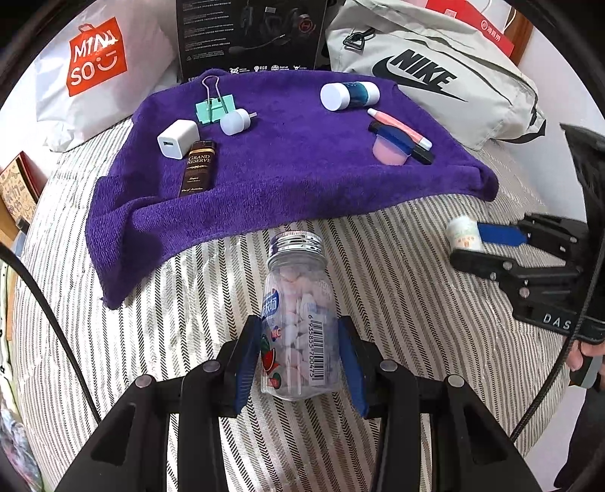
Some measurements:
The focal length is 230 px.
Question: what depth is the spot at column 382, row 128 at
A. 172 mm
B. 95 mm
Answer: A. 172 mm

Question: Depth-wise, the spot at column 402, row 207 or the spot at column 230, row 209: which comes first?
A. the spot at column 230, row 209
B. the spot at column 402, row 207
Answer: A. the spot at column 230, row 209

Question: How far are the spot at column 382, row 128 and the spot at column 230, row 209 from each other?
A. 783 mm
B. 261 mm
C. 151 mm
D. 452 mm
Answer: C. 151 mm

Question: the depth at the spot at column 143, row 210?
A. 214 mm
B. 806 mm
C. 110 mm
D. 415 mm
Answer: C. 110 mm

Question: So how far away from us is the spot at column 175, row 396 in this picture?
A. 118 mm
B. 66 mm
Answer: B. 66 mm

Question: Tell me how far into the scene the spot at column 367, row 301 sits, measured from the camera.
A. 240 mm
B. 142 mm
Answer: B. 142 mm

Question: what is distance of the spot at column 390, row 232 to the camera
A. 333 mm
B. 168 mm
C. 660 mm
D. 1308 mm
Answer: B. 168 mm

Question: Distance, the spot at column 175, row 396 to the spot at column 143, row 210?
A. 101 mm
B. 199 mm
Answer: A. 101 mm

